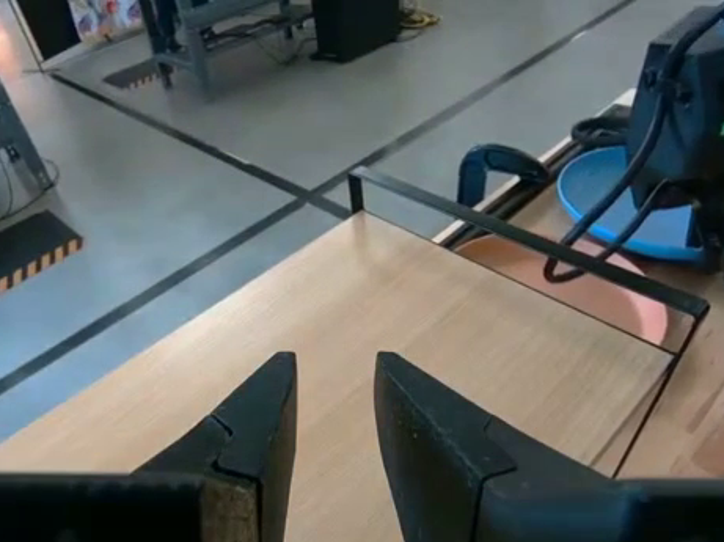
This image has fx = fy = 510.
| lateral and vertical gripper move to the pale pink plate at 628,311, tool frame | 0.28 m right and 0.11 m down |
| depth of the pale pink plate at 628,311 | 0.44 m |
